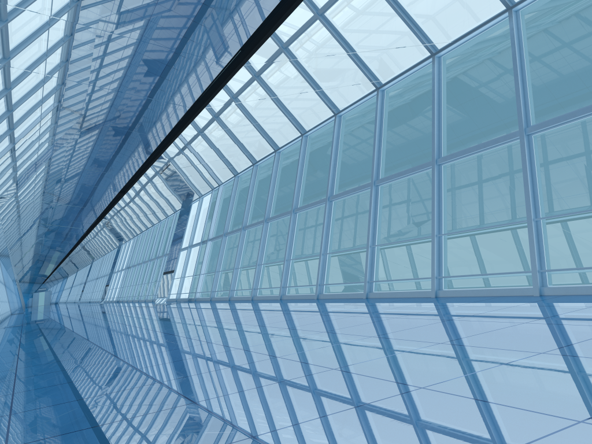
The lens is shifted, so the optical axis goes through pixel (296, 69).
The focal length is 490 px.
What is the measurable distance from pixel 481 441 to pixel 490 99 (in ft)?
183

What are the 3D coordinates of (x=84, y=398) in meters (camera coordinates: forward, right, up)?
(3.56, -1.54, -2.40)

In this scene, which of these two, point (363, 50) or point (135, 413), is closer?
point (135, 413)

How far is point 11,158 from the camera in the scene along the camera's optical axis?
12547 mm

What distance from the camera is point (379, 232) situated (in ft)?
133

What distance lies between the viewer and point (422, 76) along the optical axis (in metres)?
52.5

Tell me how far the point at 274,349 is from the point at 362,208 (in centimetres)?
3734

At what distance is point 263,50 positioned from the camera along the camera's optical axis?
6.89 meters

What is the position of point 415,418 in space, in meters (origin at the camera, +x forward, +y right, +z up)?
(2.22, 0.54, -1.59)

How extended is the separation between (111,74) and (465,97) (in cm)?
4997

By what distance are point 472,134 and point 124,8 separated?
1976 inches

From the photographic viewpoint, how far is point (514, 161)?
51285 mm

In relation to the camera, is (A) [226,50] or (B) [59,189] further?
(B) [59,189]

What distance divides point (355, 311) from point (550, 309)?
3011 millimetres

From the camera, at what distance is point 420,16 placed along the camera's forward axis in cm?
754

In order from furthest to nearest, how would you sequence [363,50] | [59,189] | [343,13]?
[59,189] > [363,50] > [343,13]

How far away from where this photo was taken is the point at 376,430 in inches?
83.6

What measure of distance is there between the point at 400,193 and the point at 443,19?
3840 cm

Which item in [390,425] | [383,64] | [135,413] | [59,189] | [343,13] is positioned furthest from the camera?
[59,189]

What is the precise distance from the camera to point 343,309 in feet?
25.8

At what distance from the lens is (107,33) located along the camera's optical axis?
21.5 feet

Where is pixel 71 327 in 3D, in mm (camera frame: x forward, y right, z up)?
(12231, -5612, -6448)
